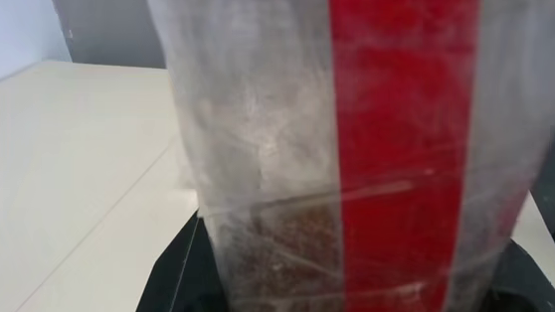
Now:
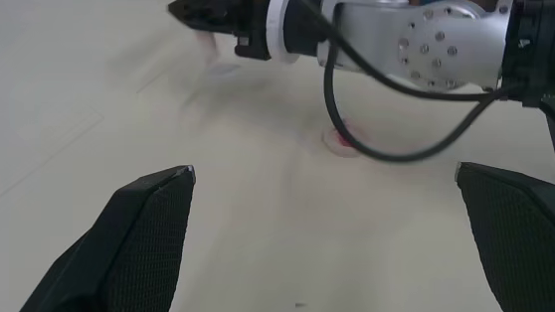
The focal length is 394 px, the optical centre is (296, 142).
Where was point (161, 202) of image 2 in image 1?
on the gripper
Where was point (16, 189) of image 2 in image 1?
out of view
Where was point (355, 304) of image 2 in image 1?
out of view
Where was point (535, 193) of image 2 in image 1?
on the gripper
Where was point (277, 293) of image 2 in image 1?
out of view
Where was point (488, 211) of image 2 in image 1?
on the gripper
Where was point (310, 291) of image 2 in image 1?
out of view
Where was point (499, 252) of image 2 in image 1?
on the gripper
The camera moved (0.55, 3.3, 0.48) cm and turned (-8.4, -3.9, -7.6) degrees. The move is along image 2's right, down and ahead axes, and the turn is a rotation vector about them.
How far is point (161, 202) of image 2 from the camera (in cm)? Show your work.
In image 1: it moves with the camera, so can't triangulate
Depth by eye ~ 8.0 cm
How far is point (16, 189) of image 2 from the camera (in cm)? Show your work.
In image 1: out of view, so can't triangulate
Depth by eye ~ 27.6 cm
